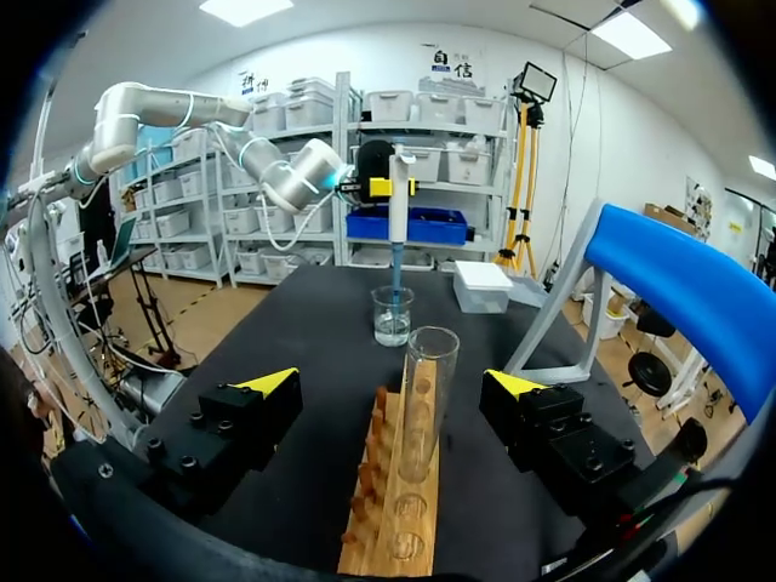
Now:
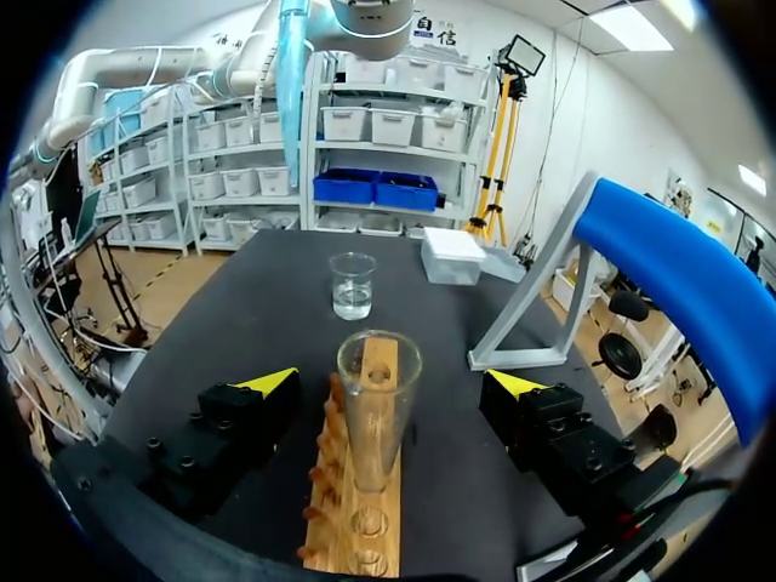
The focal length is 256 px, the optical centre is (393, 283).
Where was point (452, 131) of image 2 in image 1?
[477, 164]
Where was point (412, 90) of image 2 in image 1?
[436, 126]
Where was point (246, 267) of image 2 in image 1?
[288, 298]
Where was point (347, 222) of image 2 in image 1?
[380, 258]
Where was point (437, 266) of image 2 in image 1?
[468, 296]
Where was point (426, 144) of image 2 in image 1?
[452, 179]
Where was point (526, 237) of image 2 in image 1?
[555, 264]
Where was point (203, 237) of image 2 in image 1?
[237, 270]
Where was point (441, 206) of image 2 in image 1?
[471, 239]
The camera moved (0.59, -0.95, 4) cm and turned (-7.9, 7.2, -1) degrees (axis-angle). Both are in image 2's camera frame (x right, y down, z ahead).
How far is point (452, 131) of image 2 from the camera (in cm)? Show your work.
Same point in image 1: (477, 164)
Lens distortion: too large to triangulate
Depth by eye ≈ 138.4 cm
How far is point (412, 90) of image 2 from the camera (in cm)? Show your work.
Same point in image 1: (436, 126)
Lens distortion: too large to triangulate
Depth by eye ≈ 127.6 cm
